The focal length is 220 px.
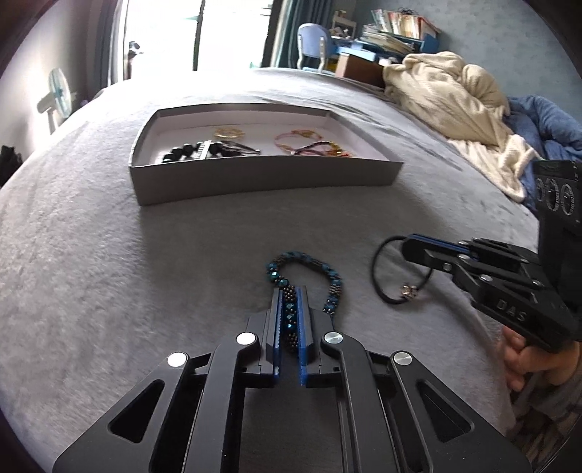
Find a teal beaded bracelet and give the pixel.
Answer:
(309, 262)

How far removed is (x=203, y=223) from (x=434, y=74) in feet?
3.985

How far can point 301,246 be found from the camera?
0.156 metres

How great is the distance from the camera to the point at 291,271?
0.139 meters

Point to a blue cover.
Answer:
(546, 123)

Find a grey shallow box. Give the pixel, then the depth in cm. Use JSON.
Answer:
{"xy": [262, 179], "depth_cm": 18.3}

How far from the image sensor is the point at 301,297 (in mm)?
109

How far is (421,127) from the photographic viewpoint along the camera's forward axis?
2.518 ft

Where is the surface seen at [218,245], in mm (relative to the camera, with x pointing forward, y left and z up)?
(142, 47, -3)

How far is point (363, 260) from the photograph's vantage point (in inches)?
6.24

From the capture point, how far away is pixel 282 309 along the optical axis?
0.342 ft

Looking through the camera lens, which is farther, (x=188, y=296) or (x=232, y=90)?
(x=232, y=90)

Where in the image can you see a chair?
(311,43)

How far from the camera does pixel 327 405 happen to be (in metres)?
0.082

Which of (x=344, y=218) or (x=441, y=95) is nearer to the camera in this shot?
(x=344, y=218)

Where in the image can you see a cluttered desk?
(393, 32)

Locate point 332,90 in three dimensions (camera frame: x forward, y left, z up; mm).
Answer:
(762, -171, 616)

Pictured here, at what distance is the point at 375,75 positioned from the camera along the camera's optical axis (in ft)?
3.272

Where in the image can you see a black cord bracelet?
(385,276)

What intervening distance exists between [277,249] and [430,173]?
34.8cm

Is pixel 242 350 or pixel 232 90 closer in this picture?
pixel 242 350

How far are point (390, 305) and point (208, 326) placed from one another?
0.362 feet

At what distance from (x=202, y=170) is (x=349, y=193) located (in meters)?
0.143
